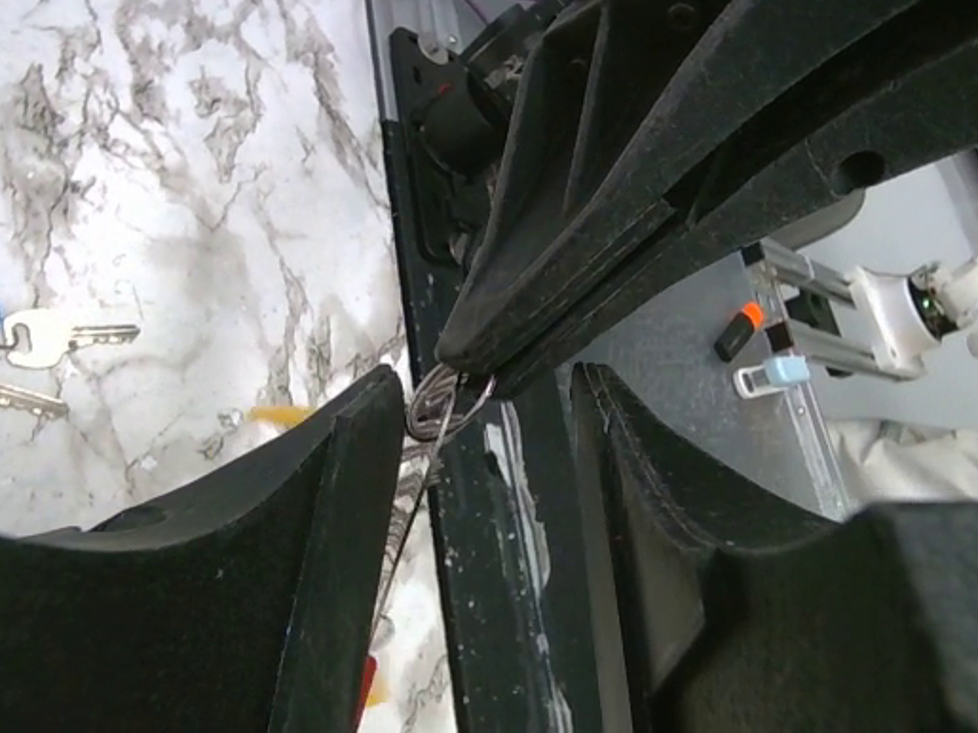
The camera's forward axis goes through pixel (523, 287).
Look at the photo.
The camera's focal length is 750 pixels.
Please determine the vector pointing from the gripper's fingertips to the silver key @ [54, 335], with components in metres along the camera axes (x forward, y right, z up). (0.163, -0.192, -0.002)
